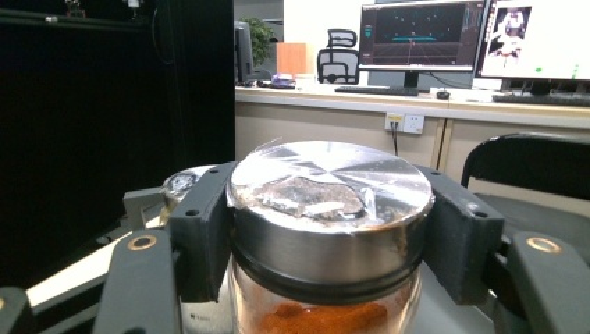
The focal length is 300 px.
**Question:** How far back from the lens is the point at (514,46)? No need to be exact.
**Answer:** In camera coordinates, the point at (514,46) has a depth of 149 centimeters.

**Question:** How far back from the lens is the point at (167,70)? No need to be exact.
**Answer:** In camera coordinates, the point at (167,70) has a depth of 146 centimeters.

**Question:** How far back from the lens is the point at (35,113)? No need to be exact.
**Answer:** In camera coordinates, the point at (35,113) has a depth of 109 centimeters.

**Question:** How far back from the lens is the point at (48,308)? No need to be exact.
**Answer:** In camera coordinates, the point at (48,308) has a depth of 6 centimeters.

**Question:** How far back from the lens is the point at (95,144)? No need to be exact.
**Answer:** In camera coordinates, the point at (95,144) has a depth of 133 centimeters.

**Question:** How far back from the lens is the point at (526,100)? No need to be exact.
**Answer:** In camera coordinates, the point at (526,100) has a depth of 143 centimeters.

